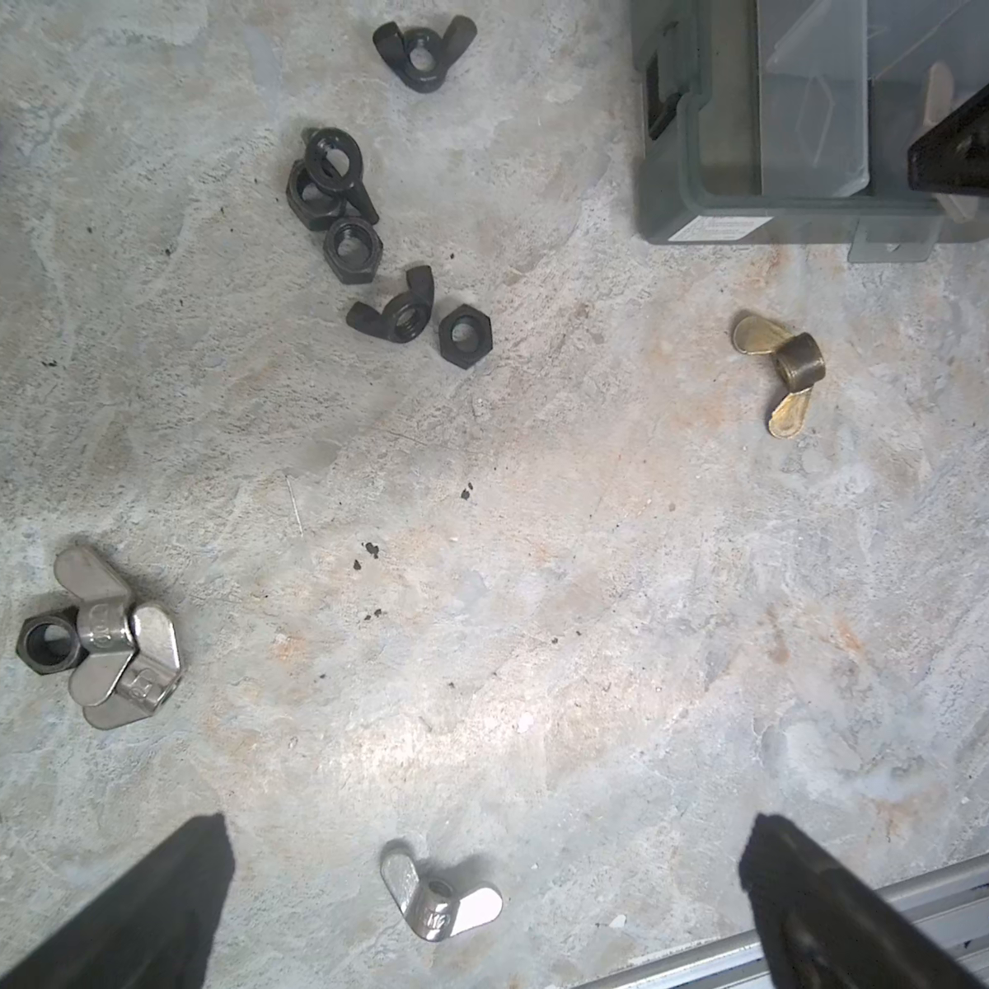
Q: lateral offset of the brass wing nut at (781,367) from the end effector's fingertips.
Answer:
Right by 143 mm
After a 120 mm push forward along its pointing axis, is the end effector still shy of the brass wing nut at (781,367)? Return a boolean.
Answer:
True
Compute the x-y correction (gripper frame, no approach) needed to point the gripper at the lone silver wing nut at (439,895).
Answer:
Left by 21 mm, down by 166 mm
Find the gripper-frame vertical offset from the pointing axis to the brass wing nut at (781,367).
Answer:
Up by 31 mm
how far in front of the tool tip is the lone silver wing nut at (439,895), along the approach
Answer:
Roughly 93 mm
